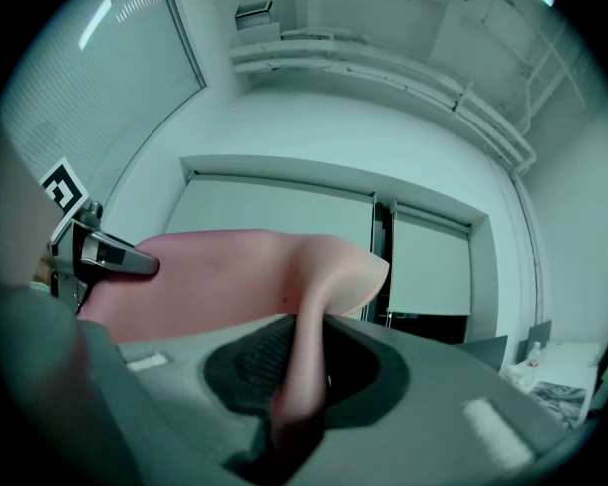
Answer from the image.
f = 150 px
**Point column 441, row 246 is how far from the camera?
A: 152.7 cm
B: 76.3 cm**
B

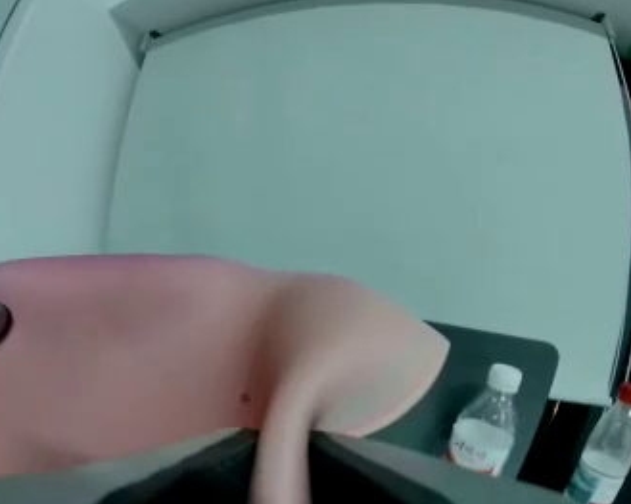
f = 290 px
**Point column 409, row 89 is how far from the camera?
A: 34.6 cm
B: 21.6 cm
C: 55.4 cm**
C

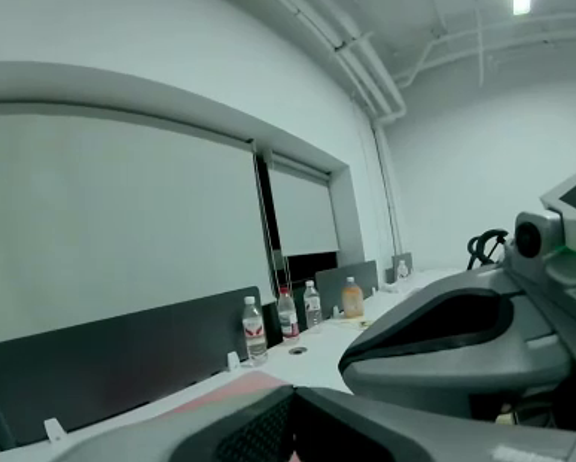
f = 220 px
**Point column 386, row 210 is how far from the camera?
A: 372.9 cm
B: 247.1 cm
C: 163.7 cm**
B

